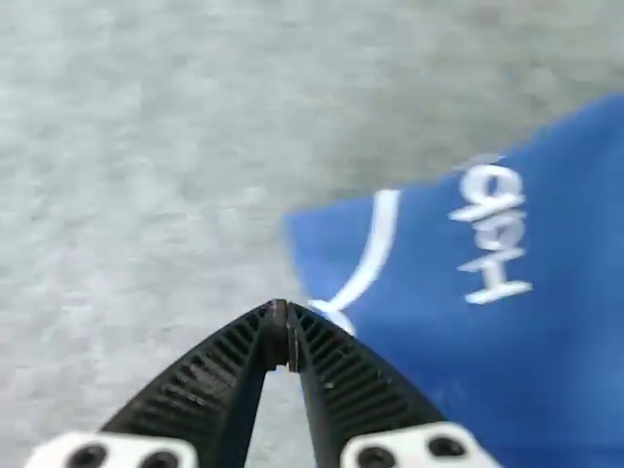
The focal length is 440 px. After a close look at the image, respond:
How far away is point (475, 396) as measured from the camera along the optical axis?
0.156 meters

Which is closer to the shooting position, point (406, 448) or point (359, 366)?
point (406, 448)

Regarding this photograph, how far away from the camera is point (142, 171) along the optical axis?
0.514 feet

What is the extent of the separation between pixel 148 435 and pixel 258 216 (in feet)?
0.300

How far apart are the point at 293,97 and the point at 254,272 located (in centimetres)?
6.4

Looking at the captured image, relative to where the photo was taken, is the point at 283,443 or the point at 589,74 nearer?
the point at 589,74

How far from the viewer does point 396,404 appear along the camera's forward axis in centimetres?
8.6

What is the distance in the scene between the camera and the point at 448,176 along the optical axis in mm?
154

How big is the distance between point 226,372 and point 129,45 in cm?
11.4

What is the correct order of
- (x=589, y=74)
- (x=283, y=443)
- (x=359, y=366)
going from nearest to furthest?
(x=359, y=366)
(x=589, y=74)
(x=283, y=443)

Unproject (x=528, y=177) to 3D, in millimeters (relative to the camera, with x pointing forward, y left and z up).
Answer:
(147, -75, 17)

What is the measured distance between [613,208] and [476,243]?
0.045 meters

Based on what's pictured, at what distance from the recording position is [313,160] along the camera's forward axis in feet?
0.508

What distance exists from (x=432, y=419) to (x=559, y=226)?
0.313ft

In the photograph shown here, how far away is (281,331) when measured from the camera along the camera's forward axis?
11.8 centimetres

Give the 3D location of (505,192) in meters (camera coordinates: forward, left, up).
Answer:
(0.147, -0.067, 0.012)

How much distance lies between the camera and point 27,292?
0.167 metres

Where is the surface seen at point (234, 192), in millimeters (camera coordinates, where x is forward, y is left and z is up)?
(158, 24, 13)

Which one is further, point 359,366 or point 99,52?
point 99,52

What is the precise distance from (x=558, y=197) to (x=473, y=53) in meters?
0.055

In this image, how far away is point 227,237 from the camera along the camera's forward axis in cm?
16.1

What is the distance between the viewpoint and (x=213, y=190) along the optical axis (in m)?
0.158

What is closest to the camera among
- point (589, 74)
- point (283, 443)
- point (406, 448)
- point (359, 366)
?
point (406, 448)
